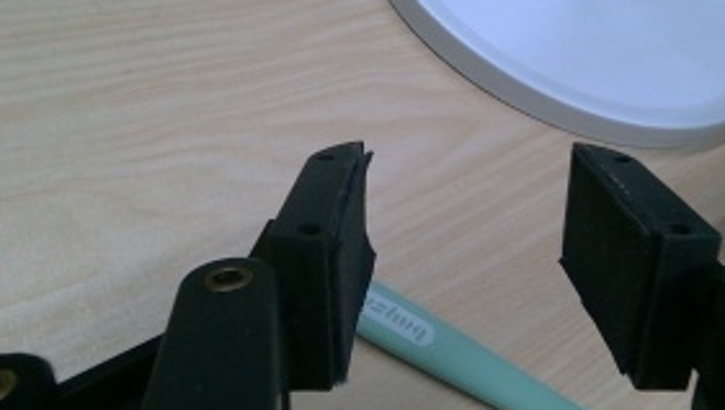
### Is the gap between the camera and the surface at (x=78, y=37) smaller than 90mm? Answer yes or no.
No

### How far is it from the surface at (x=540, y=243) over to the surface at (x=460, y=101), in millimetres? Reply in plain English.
The estimated distance from the surface at (x=460, y=101) to the surface at (x=540, y=243) is 62mm.

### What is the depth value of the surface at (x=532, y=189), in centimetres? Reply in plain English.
Along the camera's viewing axis, the surface at (x=532, y=189) is 19.0cm out.

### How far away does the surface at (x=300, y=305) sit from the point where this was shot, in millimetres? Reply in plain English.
The surface at (x=300, y=305) is at a depth of 80mm.

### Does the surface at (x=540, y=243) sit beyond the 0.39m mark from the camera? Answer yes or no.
No

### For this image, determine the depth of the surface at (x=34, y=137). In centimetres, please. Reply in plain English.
From where the picture was taken, the surface at (x=34, y=137) is about 16.4cm away.

